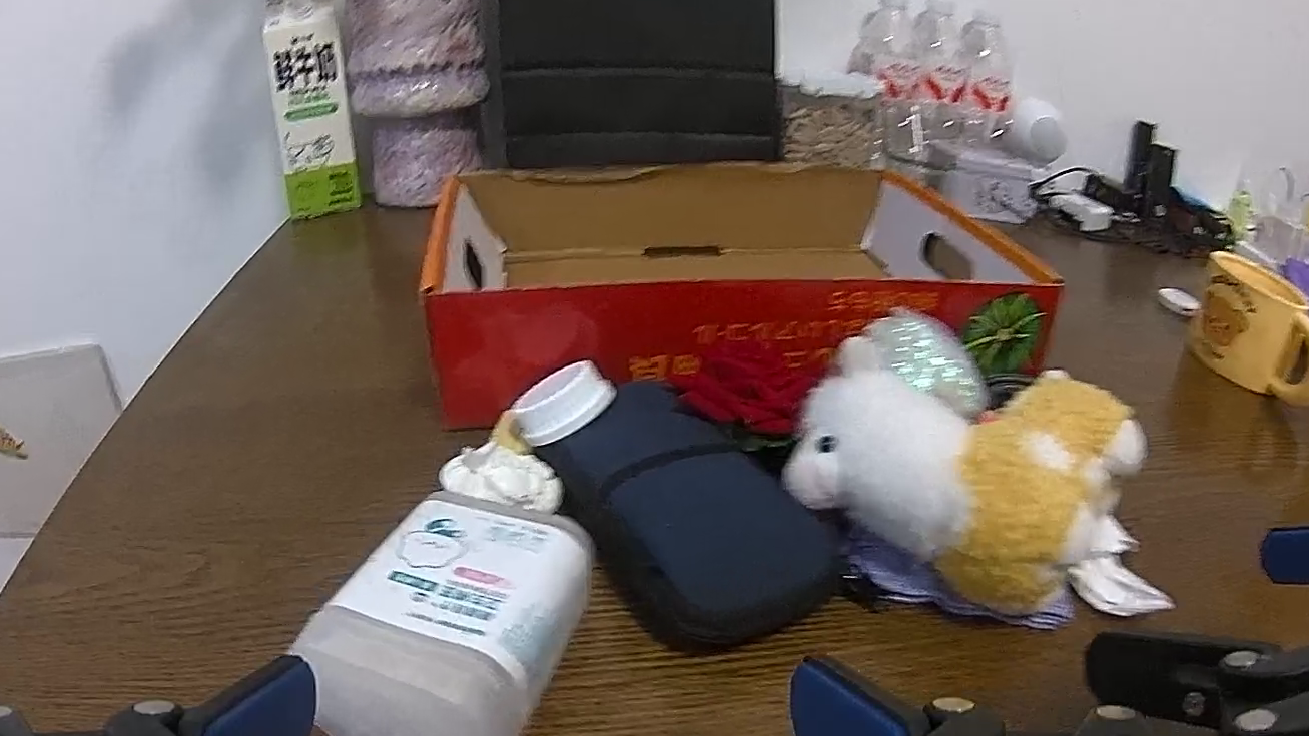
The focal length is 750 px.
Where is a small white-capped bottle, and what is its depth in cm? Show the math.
Pixel: (562, 404)
Edge pixels: (521, 434), (601, 374)
Size in pixels = √((601 − 521)² + (434 − 374)²) = 100 px
Actual size ≈ 4.1 cm
Depth = focal length × actual size ÷ size in pixels = 750 × 4.1 ÷ 100 = 30.7 cm
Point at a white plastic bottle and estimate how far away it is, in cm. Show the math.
Pixel: (452, 619)
Edge pixels: (347, 580), (551, 677)
Size in pixels = √((551 − 347)² + (677 − 580)²) = 226 px
Actual size ≈ 6.6 cm
Depth = focal length × actual size ÷ size in pixels = 750 × 6.6 ÷ 226 = 21.9 cm
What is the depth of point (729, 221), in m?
0.524
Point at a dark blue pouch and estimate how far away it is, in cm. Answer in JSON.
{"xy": [692, 529], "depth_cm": 24.8}
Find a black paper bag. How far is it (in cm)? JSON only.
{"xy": [637, 18], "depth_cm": 57.7}
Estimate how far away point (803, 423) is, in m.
0.270
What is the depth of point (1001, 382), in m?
0.335
